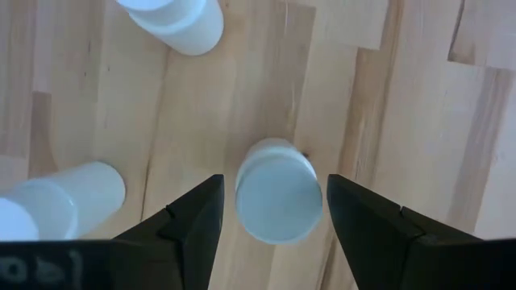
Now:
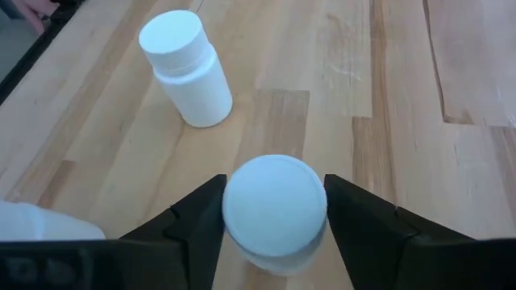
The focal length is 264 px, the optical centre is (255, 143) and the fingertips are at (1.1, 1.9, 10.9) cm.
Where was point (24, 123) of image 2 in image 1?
out of view
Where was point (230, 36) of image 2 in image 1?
out of view
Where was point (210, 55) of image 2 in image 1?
[202, 0]
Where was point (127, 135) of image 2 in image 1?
[102, 61]
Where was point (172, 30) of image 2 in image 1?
out of view
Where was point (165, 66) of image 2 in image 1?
[151, 21]
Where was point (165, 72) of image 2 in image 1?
[150, 22]
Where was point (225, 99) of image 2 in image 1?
[216, 26]
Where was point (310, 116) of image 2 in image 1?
[314, 44]
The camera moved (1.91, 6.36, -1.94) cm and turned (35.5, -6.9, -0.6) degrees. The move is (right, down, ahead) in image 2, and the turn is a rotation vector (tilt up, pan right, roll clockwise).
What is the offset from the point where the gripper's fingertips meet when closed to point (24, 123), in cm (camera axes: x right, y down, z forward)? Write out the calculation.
Match in image 1: out of view, so can't triangulate
Depth: about 22.4 cm
Right of the camera: about -19.9 cm
Down from the camera: about -1.7 cm
From the fingertips = (right, down, depth) - fingertips = (-19.9, -1.7, 22.4) - (1.1, 1.9, 10.9) = (-21.0, -3.6, 11.5) cm
Is that point where the fingertips would close? no
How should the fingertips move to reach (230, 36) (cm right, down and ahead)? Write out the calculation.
Match in image 1: out of view, so can't triangulate
Depth: about 24.0 cm
Right of the camera = (x - centre x) * depth / focal length = (230 - 255) * 24.0 / 264 = -2.3 cm
Down from the camera = (y - centre y) * depth / focal length = (36 - 143) * 24.0 / 264 = -9.7 cm
From the fingertips = (right, down, depth) - fingertips = (-2.3, -9.7, 24.0) - (1.1, 1.9, 10.9) = (-3.4, -11.6, 13.1) cm
Is that point where the fingertips would close? no
